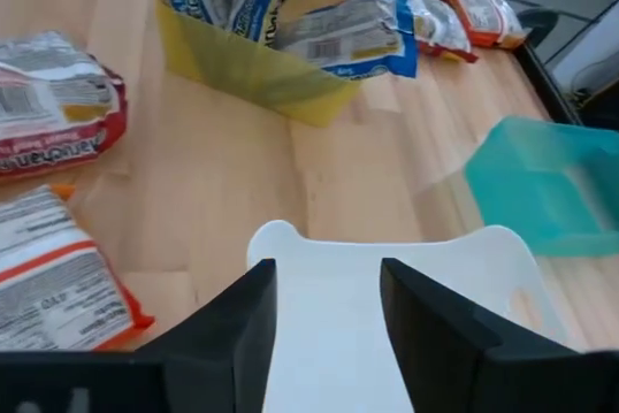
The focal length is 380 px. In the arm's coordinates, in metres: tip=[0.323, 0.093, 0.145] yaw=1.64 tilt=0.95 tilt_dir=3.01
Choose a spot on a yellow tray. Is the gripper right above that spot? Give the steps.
Yellow tray: pixel (249, 70)
Where the gripper would land: (245, 365)
Offset right in the image ≈ -0.023 m
Offset up in the image ≈ 0.230 m
Image right, in the arm's axes = (cos(yaw), sin(yaw)) = (cos(1.64), sin(1.64)) = (-0.069, 0.998)
Image up, in the arm's axes = (-sin(yaw), cos(yaw)) = (-0.998, -0.069)
Move = offset right × image right + offset up × image up = -0.023 × (-0.069, 0.998) + 0.230 × (-0.998, -0.069) = (-0.228, -0.039) m
Goal = tip + move = (0.323, 0.093) + (-0.228, -0.039) = (0.095, 0.054) m
Length of the move = √((-0.228)² + (-0.039)²) = 0.231 m
Lined up (within 0.02 m)? 0.231 ≥ 0.02, so no
